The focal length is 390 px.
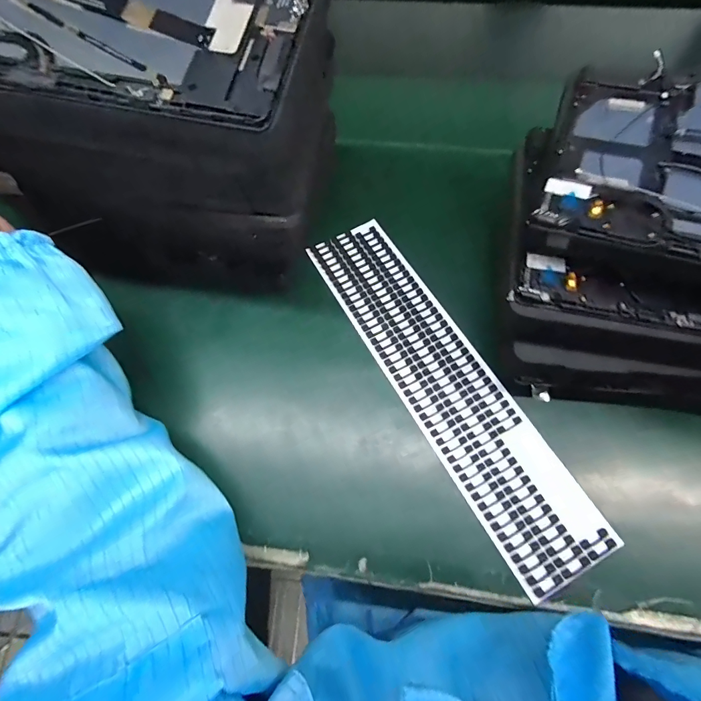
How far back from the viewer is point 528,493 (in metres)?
0.259

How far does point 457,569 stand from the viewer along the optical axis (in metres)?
0.244

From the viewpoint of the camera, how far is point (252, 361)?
0.314m

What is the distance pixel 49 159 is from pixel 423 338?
0.891 feet

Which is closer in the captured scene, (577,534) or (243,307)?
(577,534)

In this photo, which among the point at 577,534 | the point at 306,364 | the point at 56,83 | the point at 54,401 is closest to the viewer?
the point at 56,83

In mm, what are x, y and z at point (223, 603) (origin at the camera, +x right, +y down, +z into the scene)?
(-54, 107, 164)

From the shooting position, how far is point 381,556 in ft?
0.822

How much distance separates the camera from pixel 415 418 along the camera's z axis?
283 millimetres

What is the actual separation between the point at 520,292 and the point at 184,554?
22.8cm

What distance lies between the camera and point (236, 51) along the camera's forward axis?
0.186 m

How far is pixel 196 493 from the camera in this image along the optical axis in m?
0.215

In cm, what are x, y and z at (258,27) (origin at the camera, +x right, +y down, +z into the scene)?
(-4.5, -16.0, 19.1)

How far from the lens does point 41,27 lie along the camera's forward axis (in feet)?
0.633

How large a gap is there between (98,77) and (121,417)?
17.7 centimetres

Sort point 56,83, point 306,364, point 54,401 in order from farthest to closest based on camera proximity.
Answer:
point 306,364, point 54,401, point 56,83

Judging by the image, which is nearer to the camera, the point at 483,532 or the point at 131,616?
the point at 131,616

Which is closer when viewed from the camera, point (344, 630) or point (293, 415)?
point (344, 630)

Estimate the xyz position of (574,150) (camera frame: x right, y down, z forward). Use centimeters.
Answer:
(13.5, -12.1, 23.4)

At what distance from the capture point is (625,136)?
233 mm

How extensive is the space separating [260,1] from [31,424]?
24.5cm

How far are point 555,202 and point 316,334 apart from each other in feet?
0.620

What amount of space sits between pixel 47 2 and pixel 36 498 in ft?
0.829
